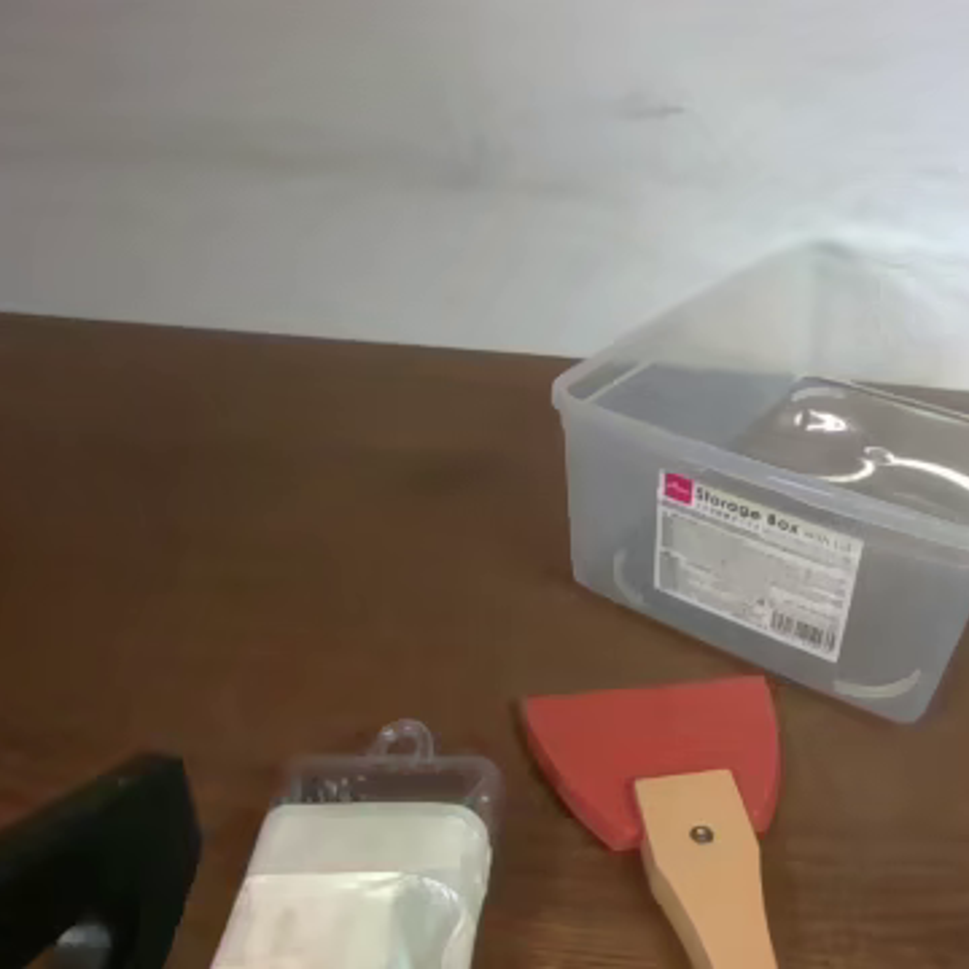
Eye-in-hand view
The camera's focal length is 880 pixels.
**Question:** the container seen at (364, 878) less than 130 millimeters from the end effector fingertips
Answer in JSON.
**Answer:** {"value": false}

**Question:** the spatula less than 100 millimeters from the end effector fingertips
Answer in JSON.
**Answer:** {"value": false}

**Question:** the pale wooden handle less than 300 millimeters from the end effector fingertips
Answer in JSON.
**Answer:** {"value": true}

